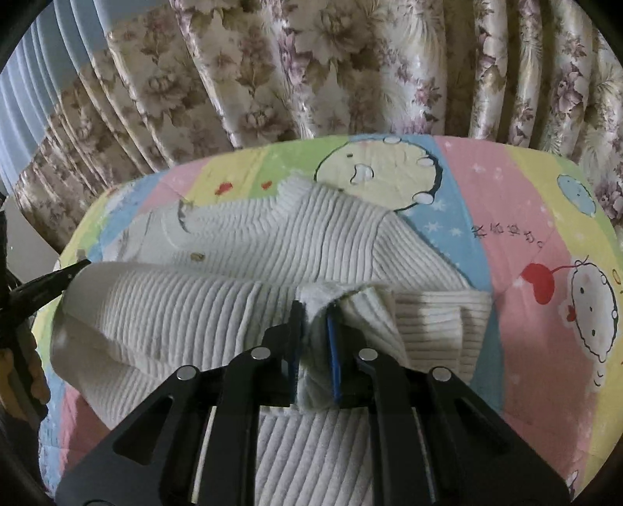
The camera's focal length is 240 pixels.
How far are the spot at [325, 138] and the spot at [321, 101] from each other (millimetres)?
156
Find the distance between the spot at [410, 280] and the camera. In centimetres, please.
15
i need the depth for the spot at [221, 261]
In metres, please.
0.21
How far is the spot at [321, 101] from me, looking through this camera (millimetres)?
399
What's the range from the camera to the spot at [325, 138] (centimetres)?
31
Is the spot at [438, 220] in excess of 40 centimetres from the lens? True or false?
false
